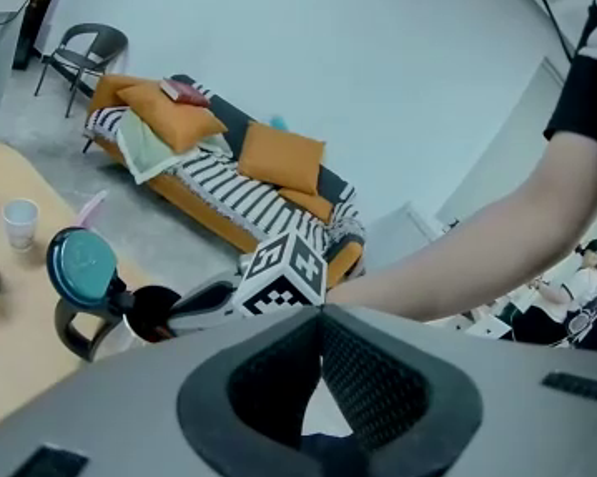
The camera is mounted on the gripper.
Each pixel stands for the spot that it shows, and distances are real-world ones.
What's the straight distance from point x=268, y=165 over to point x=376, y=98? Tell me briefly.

0.87 meters or so.

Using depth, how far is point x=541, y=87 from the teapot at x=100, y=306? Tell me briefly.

approx 2.73 meters

